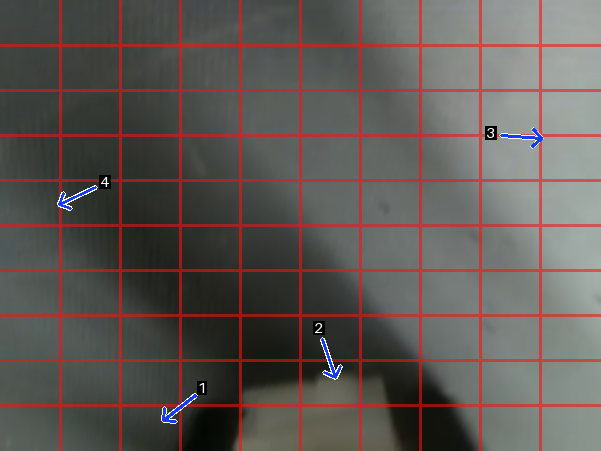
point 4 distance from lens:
3.2 inches
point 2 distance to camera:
3.8 inches
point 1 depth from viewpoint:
4.0 inches
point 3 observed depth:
3.0 inches
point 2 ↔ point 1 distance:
1.3 inches
